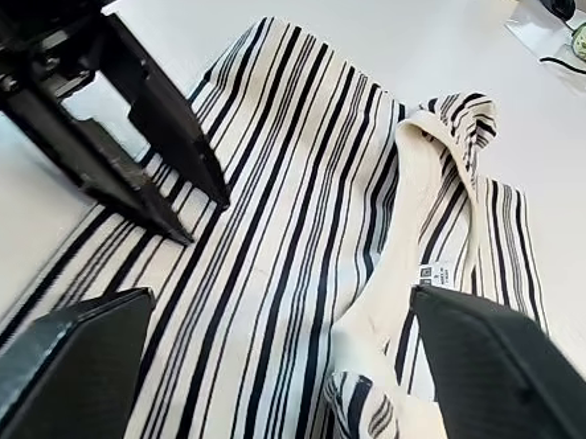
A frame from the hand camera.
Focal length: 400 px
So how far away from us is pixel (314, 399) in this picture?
Its depth is about 14.3 cm.
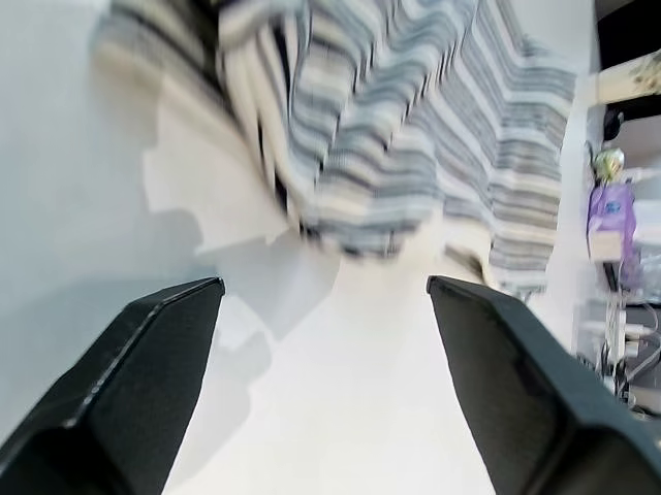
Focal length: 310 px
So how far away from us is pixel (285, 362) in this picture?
Its depth is about 12.3 cm.
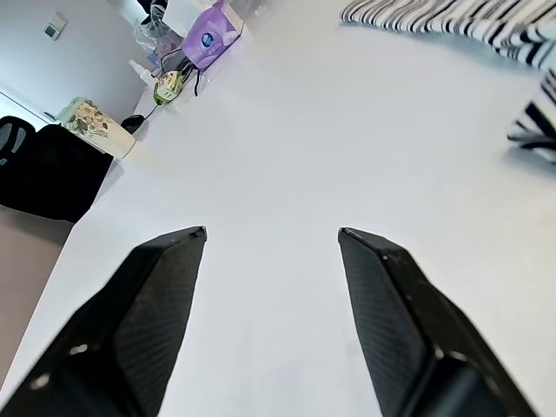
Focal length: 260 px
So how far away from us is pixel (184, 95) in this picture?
Its depth is about 58.7 cm.
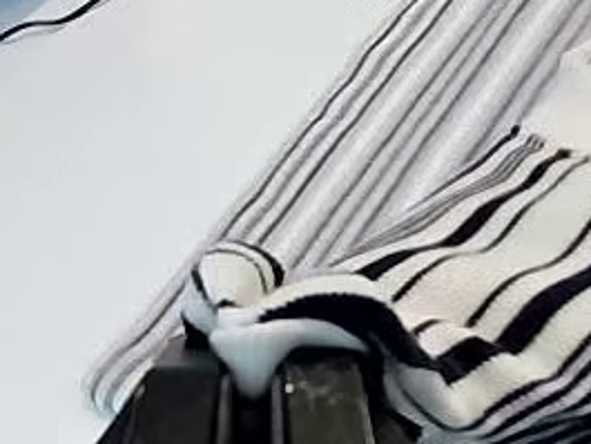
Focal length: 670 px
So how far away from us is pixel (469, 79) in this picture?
Its depth is about 28.4 cm.
